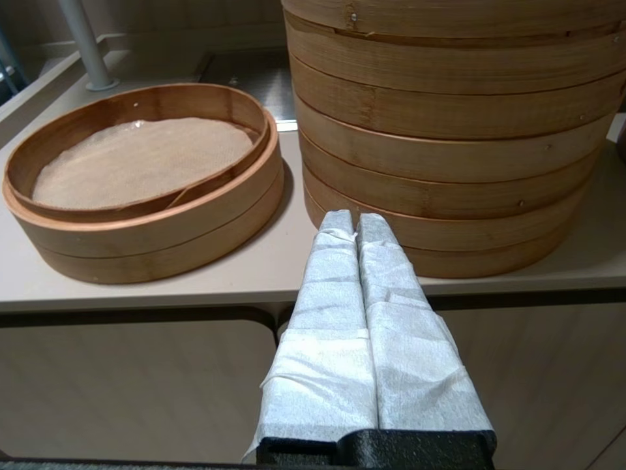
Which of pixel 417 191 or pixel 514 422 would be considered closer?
pixel 417 191

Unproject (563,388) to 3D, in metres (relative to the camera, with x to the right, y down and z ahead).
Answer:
(0.271, 0.165, 0.449)

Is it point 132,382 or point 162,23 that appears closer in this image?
point 132,382

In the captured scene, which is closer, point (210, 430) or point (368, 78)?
point (368, 78)

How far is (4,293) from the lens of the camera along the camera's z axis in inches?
15.02

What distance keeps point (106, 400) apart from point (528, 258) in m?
0.47

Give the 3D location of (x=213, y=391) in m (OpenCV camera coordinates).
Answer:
(-0.108, 0.170, 0.459)

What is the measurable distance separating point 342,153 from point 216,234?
13.4 cm

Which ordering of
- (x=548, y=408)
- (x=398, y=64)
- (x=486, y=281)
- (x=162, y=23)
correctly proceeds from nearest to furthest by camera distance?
(x=398, y=64), (x=486, y=281), (x=548, y=408), (x=162, y=23)

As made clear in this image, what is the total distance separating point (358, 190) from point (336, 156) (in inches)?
1.25

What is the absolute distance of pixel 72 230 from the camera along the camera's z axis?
0.34 meters

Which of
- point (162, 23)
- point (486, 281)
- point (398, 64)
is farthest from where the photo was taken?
point (162, 23)

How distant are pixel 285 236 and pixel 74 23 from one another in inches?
23.09

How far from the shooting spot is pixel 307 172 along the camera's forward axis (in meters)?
0.39

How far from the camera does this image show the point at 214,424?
20.24 inches

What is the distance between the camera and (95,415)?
507 mm

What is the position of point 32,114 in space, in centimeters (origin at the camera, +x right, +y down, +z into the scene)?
(-43.9, -18.8, 66.3)

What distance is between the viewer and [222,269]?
1.249 ft

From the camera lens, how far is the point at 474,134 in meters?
0.27

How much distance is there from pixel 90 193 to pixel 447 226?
344 mm

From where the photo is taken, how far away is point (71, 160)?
1.560 ft

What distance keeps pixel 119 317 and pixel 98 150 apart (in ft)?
0.70

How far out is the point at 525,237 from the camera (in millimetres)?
333
